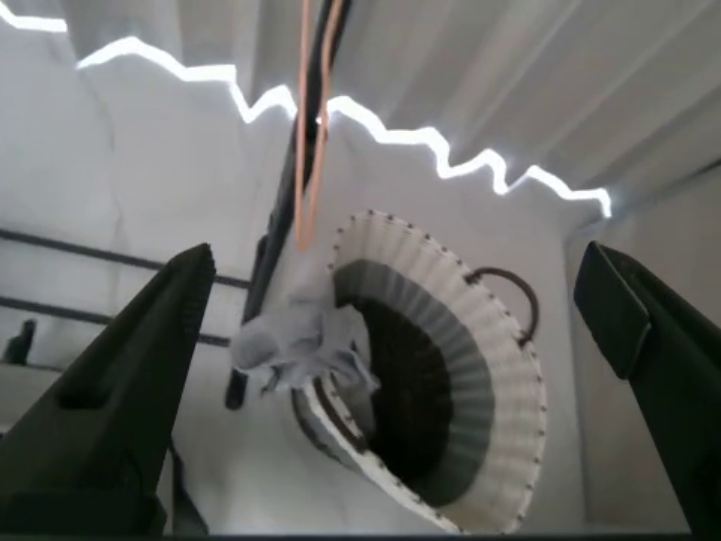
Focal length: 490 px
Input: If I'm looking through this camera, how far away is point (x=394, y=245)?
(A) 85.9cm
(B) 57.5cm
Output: (A) 85.9cm
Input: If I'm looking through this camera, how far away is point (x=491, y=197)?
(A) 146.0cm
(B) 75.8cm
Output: (A) 146.0cm
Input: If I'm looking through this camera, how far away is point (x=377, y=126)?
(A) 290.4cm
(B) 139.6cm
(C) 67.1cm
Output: (B) 139.6cm
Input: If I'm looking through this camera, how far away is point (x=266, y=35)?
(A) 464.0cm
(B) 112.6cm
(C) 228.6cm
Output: (B) 112.6cm
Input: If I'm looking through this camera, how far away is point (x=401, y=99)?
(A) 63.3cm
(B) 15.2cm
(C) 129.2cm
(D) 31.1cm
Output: (C) 129.2cm
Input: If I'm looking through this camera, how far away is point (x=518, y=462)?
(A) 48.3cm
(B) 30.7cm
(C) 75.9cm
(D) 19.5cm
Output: (C) 75.9cm
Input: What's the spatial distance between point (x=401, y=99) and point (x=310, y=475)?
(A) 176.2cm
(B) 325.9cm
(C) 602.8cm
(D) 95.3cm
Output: (D) 95.3cm
